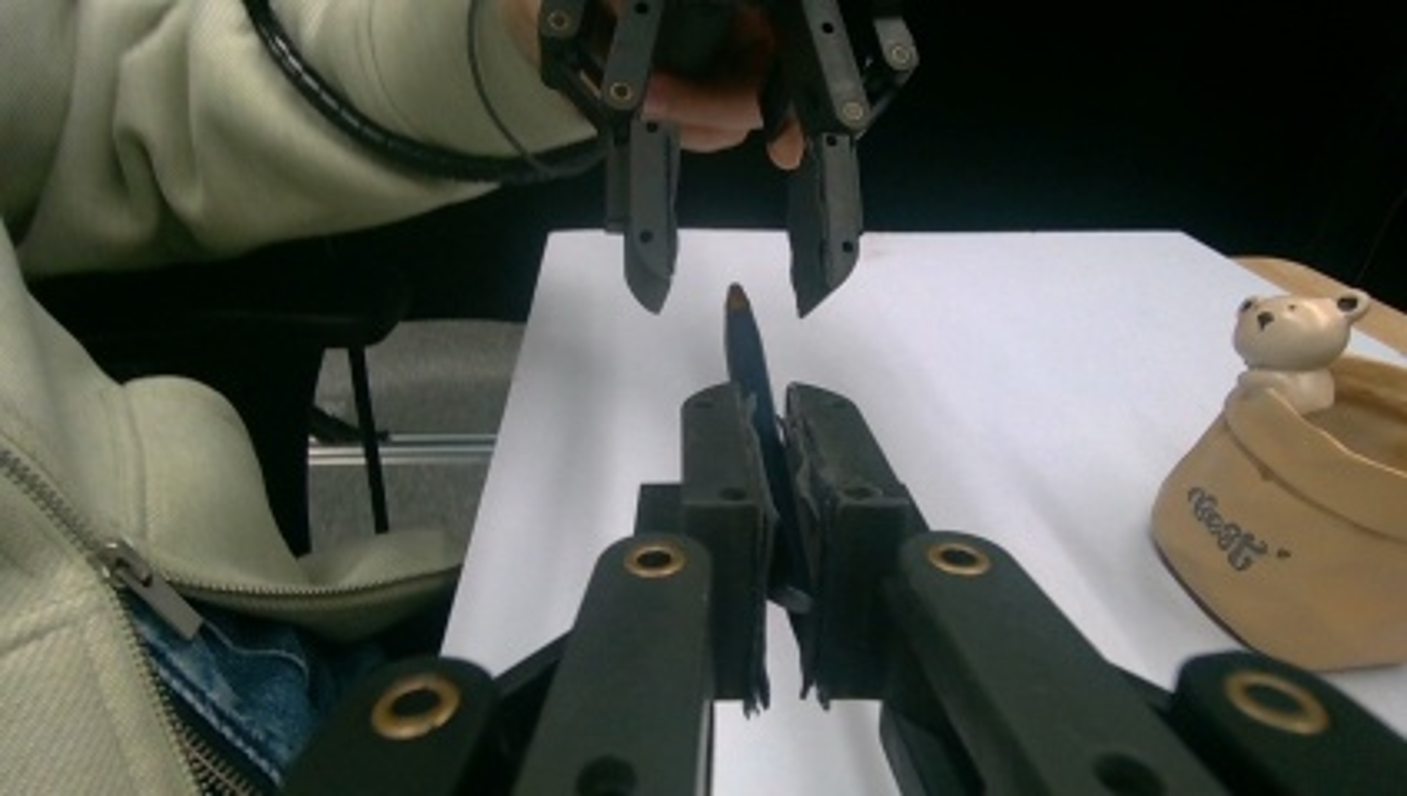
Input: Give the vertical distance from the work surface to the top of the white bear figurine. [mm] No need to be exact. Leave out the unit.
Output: 105
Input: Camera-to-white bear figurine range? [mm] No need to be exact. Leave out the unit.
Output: 215
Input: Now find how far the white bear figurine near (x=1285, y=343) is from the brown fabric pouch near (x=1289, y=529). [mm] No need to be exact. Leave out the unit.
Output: 55
